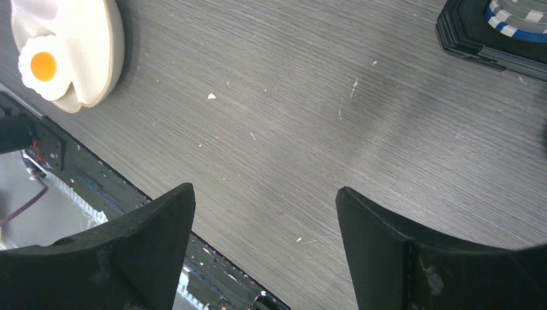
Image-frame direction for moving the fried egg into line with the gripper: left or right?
right
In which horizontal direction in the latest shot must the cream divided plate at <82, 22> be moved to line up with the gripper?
right
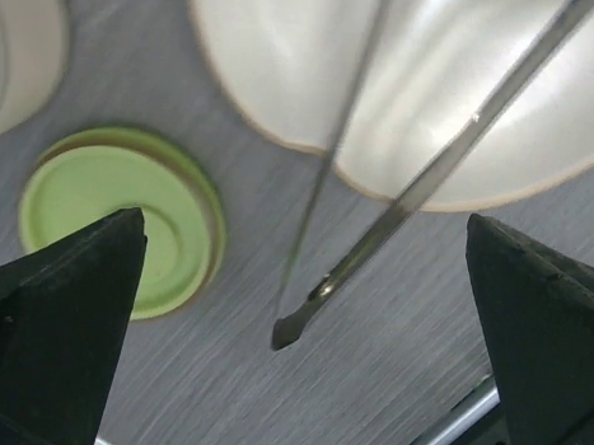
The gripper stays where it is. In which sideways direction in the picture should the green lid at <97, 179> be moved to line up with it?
right
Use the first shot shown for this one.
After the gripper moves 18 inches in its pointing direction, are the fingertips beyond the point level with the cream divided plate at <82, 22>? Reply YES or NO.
YES
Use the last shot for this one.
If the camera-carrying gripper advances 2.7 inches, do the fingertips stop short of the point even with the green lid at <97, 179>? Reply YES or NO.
YES
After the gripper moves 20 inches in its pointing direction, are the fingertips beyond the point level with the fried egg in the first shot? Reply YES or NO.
YES
